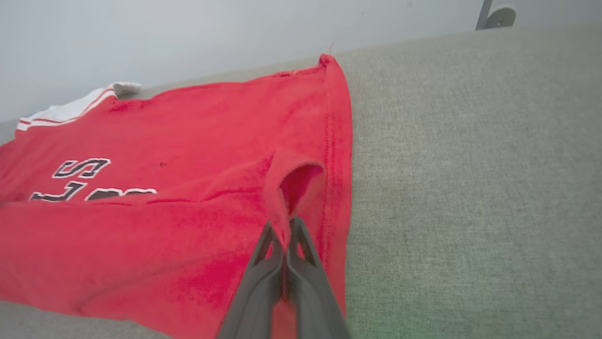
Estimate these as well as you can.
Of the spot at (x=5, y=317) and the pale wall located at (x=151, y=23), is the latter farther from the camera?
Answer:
Yes.
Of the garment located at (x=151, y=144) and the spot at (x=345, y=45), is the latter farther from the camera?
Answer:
Yes.
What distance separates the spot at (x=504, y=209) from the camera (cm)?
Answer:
Approximately 16.3 centimetres.
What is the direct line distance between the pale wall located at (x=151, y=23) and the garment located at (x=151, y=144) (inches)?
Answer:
Approximately 11.8 inches.
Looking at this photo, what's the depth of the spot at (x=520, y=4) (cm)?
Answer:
Approximately 40.0 centimetres.
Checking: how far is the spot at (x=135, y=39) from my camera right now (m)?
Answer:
Approximately 0.447 metres.
